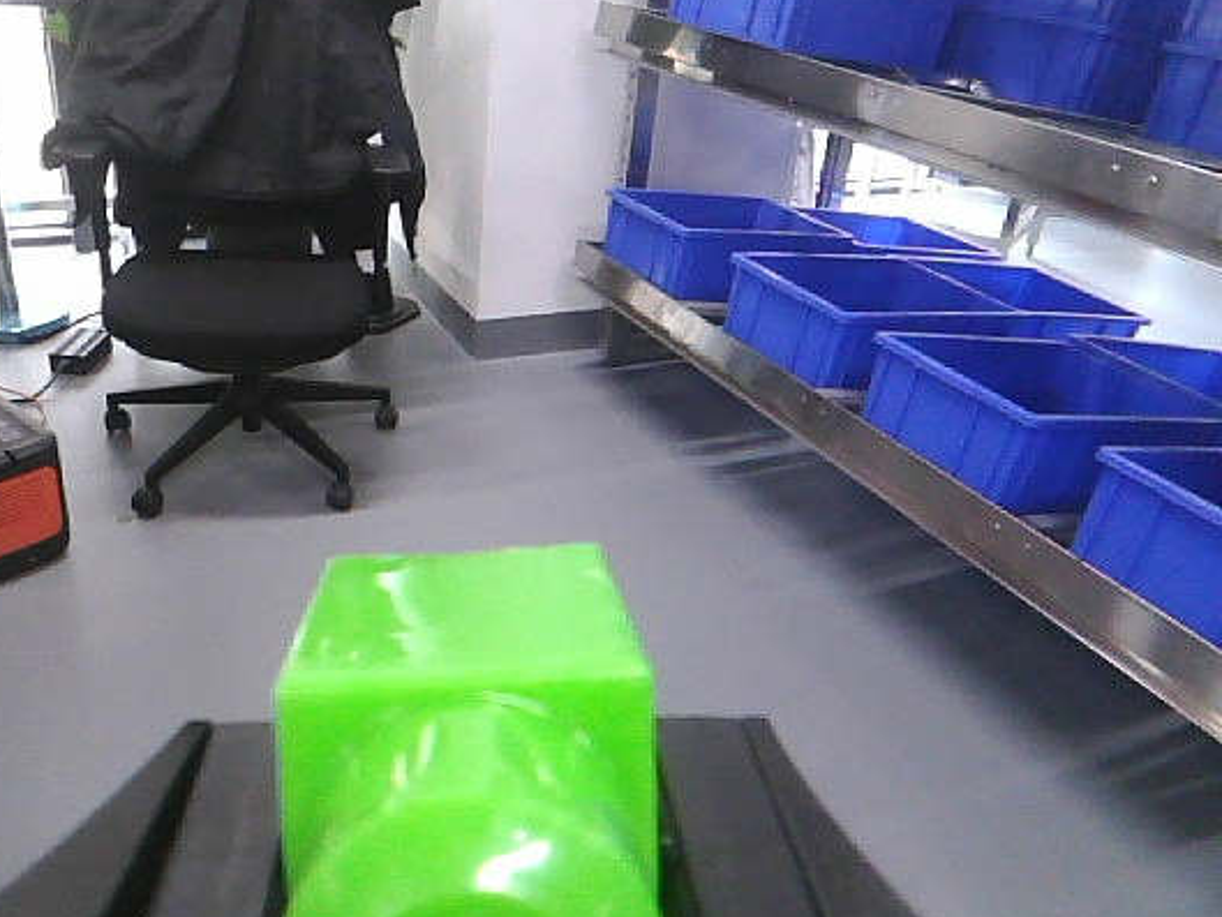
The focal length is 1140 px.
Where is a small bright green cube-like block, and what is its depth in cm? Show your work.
Location: (460, 707)
Edges: (283, 813), (657, 809)
Size in pixels = √((657 − 283)² + (813 − 809)²) = 374 px
Actual size ≈ 3.1 cm
Depth = focal length × actual size / size in pixels = 1140 × 3.1 / 374 = 9.4 cm
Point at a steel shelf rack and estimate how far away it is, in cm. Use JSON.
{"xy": [899, 118], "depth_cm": 172.8}
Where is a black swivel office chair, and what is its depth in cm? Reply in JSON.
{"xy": [241, 315], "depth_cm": 207.6}
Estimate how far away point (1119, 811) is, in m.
1.68
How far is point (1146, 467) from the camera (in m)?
1.55
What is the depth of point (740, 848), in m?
0.09
